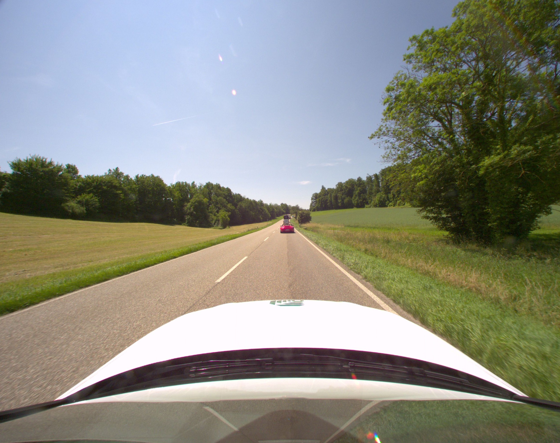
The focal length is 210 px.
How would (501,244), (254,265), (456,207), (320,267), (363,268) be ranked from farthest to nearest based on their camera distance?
1. (456,207)
2. (501,244)
3. (254,265)
4. (320,267)
5. (363,268)

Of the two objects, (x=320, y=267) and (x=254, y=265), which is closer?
(x=320, y=267)

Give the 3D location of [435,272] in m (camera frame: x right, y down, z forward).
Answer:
(5.74, 1.94, 7.94)

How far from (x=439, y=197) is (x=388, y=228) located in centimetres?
1631

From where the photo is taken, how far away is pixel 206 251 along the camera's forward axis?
500 inches

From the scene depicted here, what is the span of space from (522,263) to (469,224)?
27.9 ft

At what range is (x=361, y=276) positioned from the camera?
18.7 feet

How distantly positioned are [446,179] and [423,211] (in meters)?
4.25

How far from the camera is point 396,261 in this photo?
34.6 feet

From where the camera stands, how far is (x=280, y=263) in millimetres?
7836

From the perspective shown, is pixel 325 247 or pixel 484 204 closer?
pixel 325 247

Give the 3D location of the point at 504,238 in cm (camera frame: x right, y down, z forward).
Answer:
(1755, 140, 1668)

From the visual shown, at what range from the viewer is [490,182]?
16204mm

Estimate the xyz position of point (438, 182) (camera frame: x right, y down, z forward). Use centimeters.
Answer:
(1434, -348, 1946)

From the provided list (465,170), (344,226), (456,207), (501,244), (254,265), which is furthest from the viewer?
(344,226)

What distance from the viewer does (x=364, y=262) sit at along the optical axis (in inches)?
276

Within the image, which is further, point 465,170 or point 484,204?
point 484,204

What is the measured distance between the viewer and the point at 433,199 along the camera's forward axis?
2107 cm

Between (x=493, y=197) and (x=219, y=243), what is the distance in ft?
72.9

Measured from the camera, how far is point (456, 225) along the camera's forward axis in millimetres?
19036

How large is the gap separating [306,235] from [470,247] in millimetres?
12797

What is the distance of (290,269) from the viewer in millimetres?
6874

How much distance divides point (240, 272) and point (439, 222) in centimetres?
2354
